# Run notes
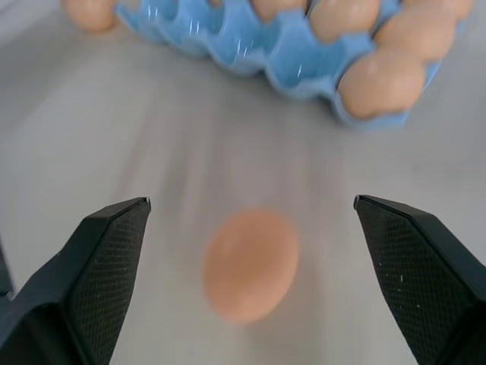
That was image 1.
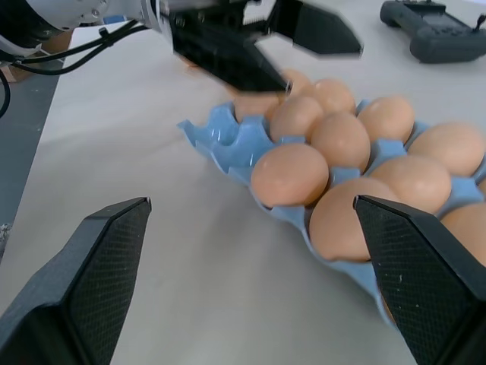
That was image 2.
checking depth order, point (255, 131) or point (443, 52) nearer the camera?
point (255, 131)
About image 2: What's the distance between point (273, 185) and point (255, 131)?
approximately 47 mm
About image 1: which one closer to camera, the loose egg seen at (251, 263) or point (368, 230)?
point (368, 230)
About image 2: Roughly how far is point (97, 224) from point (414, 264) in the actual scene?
approximately 75 mm
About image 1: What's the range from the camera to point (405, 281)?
approximately 73 mm
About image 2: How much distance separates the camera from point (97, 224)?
approximately 72 mm
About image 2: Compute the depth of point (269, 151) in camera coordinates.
approximately 205 mm
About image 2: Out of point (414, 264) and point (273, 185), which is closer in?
point (414, 264)
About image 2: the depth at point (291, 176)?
approximately 183 mm
